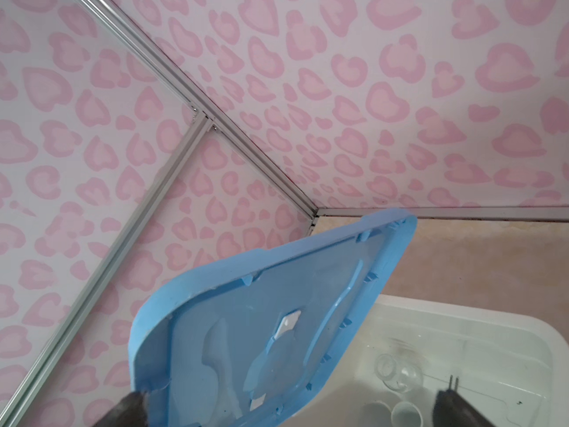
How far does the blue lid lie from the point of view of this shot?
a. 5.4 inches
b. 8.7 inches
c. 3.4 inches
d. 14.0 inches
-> b
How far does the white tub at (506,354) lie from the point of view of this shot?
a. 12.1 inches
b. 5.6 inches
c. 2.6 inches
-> a
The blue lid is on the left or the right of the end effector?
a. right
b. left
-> b
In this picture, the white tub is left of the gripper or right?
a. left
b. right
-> b
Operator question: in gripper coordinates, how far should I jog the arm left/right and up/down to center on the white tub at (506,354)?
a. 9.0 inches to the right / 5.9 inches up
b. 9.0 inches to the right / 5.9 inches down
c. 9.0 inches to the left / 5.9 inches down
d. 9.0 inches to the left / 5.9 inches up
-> b
